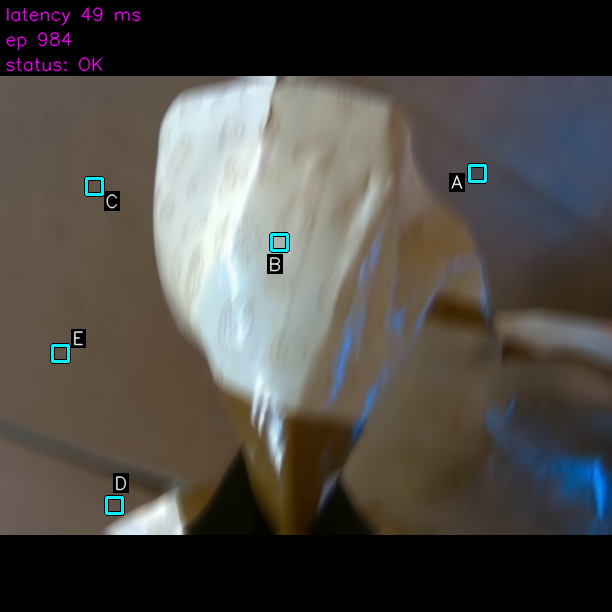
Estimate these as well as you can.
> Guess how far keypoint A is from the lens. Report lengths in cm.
17.0
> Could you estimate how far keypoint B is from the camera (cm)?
7.1
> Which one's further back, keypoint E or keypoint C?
keypoint E
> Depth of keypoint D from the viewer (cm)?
67.9
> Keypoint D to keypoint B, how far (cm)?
77.2
